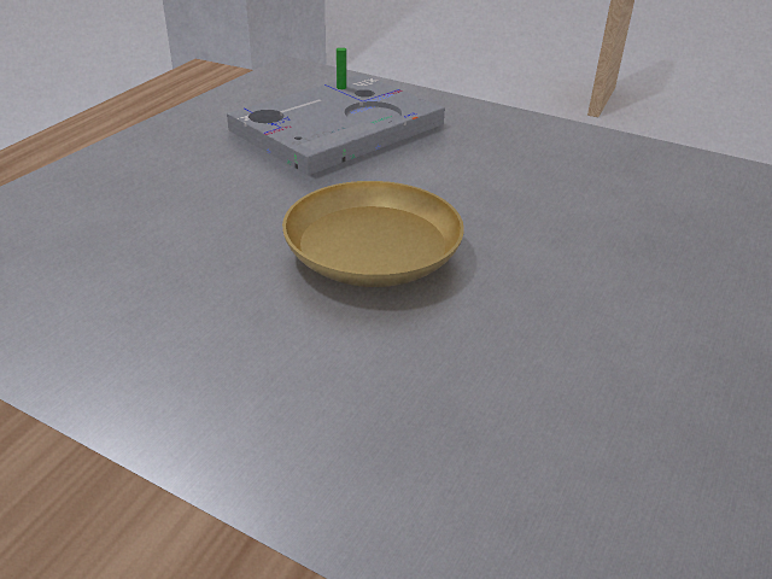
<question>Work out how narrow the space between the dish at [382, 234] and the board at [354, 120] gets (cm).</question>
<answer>4.4</answer>
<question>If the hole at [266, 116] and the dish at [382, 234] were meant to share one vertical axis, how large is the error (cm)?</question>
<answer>15.7</answer>
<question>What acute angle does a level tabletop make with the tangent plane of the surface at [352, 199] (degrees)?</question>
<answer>51</answer>
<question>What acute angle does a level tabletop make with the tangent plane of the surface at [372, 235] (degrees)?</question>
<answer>0</answer>
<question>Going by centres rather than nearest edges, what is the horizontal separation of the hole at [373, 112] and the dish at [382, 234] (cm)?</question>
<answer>15.1</answer>
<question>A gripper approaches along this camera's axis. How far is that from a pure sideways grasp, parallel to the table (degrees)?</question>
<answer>36</answer>
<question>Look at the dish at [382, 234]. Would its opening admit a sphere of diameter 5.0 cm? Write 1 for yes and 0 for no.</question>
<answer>1</answer>
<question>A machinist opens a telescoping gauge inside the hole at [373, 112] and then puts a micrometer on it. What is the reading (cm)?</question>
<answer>3.9</answer>
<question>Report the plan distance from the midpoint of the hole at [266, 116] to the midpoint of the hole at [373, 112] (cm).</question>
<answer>7.2</answer>
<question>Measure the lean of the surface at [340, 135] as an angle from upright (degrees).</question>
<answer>90</answer>
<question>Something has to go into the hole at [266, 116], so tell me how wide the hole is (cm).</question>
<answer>2.3</answer>
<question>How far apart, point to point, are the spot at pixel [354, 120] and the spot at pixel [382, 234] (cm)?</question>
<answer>14.0</answer>
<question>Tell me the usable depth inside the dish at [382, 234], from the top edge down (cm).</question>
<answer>1.2</answer>
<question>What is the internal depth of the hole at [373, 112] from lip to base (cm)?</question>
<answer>0.4</answer>
